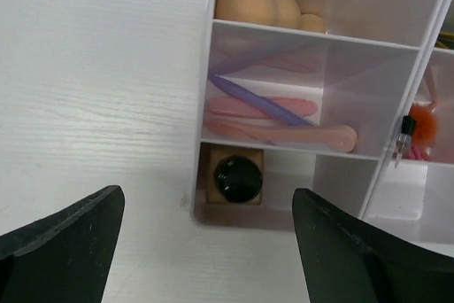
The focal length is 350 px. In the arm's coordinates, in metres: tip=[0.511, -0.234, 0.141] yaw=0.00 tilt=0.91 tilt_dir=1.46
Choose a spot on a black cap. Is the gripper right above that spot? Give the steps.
Black cap: pixel (237, 179)
Spot straight below the gripper: (201, 187)
Offset right in the picture ≈ 0.016 m
Offset up in the picture ≈ 0.005 m
Picture right, in the arm's axes = (cos(yaw), sin(yaw)) = (cos(0.00), sin(0.00)) = (1.000, 0.000)
Picture up, in the arm's axes = (-sin(yaw), cos(yaw)) = (0.000, 1.000)
Move = offset right * picture right + offset up * picture up = 0.016 * (1.000, 0.000) + 0.005 * (0.000, 1.000) = (0.016, 0.005) m
New position = tip + move = (0.511, -0.234) + (0.016, 0.005) = (0.527, -0.229) m
Distance to move = sqrt(0.016^2 + 0.005^2) = 0.017 m
Lined up (within 0.02 m)? 0.017 < 0.02, so yes
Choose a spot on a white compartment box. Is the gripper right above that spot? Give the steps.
White compartment box: pixel (371, 168)
Spot straight below the gripper: (201, 187)
Offset right in the picture ≈ 0.087 m
Offset up in the picture ≈ 0.010 m
Picture right, in the arm's axes = (cos(yaw), sin(yaw)) = (cos(0.00), sin(0.00)) = (1.000, 0.000)
Picture up, in the arm's axes = (-sin(yaw), cos(yaw)) = (0.000, 1.000)
Move = offset right * picture right + offset up * picture up = 0.087 * (1.000, 0.000) + 0.010 * (0.000, 1.000) = (0.087, 0.010) m
New position = tip + move = (0.511, -0.234) + (0.087, 0.010) = (0.598, -0.224) m
Distance to move = sqrt(0.087^2 + 0.010^2) = 0.088 m
Lined up (within 0.02 m)? 0.088 >= 0.02, so no
